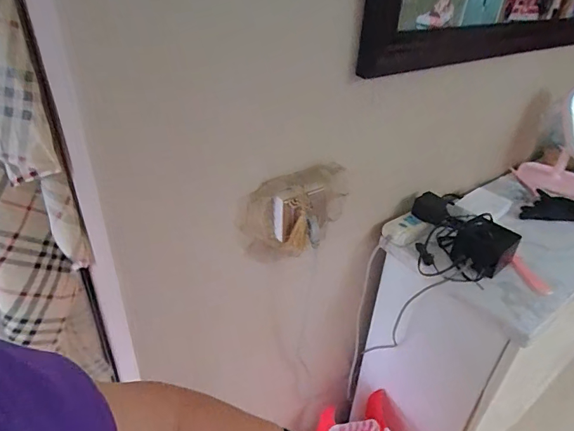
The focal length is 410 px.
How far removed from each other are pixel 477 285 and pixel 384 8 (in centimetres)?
50.6

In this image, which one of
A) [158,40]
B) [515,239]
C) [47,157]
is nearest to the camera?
[158,40]

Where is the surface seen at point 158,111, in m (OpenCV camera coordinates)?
(-0.174, -0.142, 0.562)

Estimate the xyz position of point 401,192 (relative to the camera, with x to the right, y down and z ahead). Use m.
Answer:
(0.245, -0.050, 0.858)

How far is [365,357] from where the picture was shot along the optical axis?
1065mm

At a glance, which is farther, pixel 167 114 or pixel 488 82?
pixel 488 82

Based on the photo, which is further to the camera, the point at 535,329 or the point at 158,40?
the point at 535,329

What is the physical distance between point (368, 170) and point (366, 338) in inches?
20.43

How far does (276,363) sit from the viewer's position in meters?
1.028

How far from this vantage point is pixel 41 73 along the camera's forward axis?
1.627 feet

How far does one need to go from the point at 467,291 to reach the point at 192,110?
1.895ft

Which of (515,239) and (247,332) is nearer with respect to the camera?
(515,239)

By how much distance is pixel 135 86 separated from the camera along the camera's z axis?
1.638ft

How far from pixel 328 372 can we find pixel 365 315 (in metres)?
0.188

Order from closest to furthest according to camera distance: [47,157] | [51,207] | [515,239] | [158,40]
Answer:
[158,40] → [47,157] → [51,207] → [515,239]

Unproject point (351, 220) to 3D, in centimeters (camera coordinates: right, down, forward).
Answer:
(13.1, 1.0, 82.7)

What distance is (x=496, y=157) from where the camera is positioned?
3.471 feet

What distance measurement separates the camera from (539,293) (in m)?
0.743

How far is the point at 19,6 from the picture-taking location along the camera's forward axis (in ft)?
1.504

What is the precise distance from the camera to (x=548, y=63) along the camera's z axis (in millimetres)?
1024

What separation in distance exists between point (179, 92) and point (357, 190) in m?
0.382

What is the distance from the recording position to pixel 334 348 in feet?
3.466

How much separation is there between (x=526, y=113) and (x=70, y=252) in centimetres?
110.8
